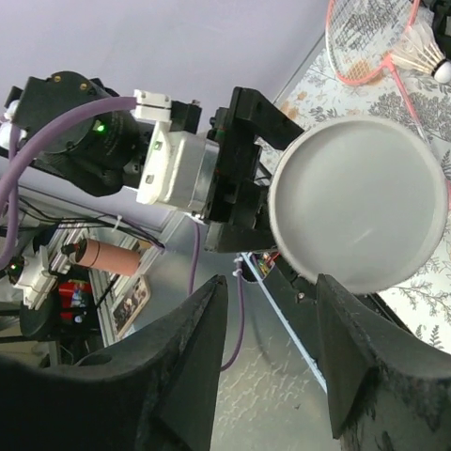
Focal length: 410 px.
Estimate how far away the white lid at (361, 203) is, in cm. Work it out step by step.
Real span: about 6.3 cm
Endpoints: (272, 179), (443, 226)
Apparent span = sqrt((443 - 272)^2 + (226 - 179)^2) = 177 px
Distance from the camera = focal length * real span / apparent span = 410 * 6.3 / 177 = 14.6 cm
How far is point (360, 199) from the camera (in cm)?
14.7
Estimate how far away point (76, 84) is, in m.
0.26
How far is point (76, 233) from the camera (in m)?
1.16
